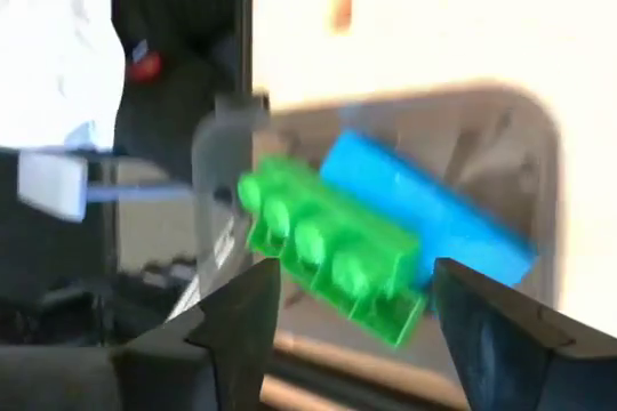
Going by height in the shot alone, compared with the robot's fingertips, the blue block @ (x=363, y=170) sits higher.
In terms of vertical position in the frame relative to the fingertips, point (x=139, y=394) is further down.
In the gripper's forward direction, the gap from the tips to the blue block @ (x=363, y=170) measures 11.6 cm.
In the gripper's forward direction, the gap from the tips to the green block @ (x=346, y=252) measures 8.0 cm.
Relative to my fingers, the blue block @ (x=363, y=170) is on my right.
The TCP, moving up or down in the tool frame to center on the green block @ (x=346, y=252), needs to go 3.5 cm down.
